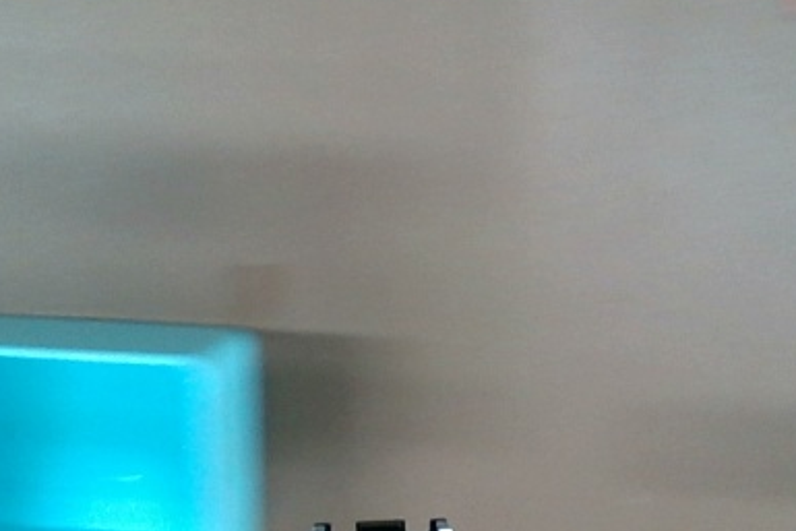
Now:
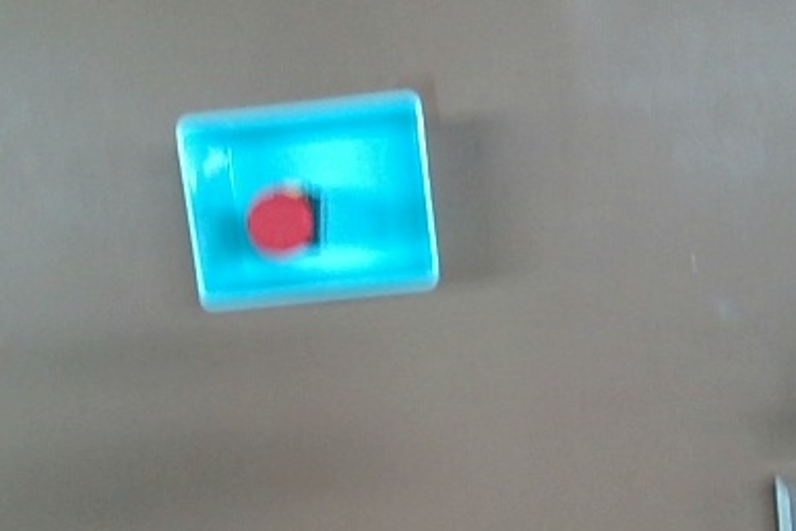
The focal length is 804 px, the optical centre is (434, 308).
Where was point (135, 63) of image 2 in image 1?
out of view
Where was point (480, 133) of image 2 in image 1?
[333, 370]
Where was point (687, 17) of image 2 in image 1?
[693, 242]
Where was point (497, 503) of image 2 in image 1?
out of view
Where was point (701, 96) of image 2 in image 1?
[695, 368]
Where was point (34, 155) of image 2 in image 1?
out of view
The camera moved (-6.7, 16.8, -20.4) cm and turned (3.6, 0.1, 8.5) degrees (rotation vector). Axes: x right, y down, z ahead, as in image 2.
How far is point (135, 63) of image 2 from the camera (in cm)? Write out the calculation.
In image 1: out of view, so can't triangulate
Depth ~ 53.3 cm
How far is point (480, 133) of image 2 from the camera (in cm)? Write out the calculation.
In image 1: (333, 370)
Lens distortion: small
With the camera's turn undone = (333, 370) rotated by (-3.6, -0.1, -8.5) degrees = (345, 435)
Disparity in y = 435 - 133 = 302 px
Pixels from centre = 435 - 308 = 127 px
Depth = (focal length * move down - pixels from centre * move ahead) / disparity = (804 * 16.8 - 127 * (-20.4)) / 302 = (13507.2 - (-2590.8)) / 302 = 16098 / 302 = 53.3 cm
